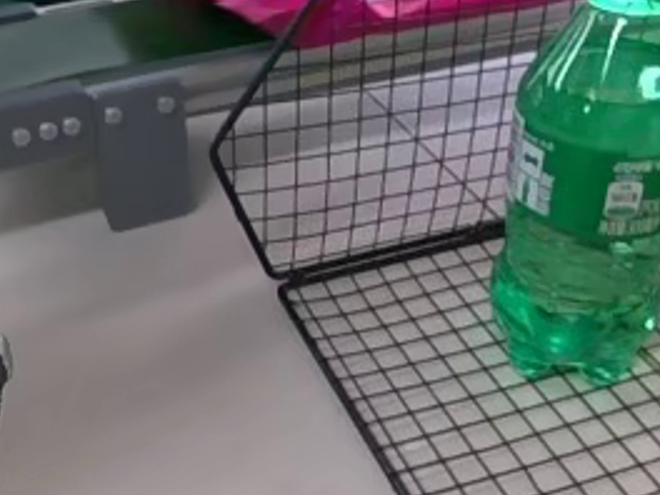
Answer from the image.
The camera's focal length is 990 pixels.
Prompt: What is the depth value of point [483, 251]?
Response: 0.43 m

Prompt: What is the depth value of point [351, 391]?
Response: 0.36 m

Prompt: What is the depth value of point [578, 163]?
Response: 0.31 m

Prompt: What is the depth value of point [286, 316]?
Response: 0.39 m

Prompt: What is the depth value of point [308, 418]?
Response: 0.34 m

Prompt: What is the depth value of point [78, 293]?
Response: 0.40 m

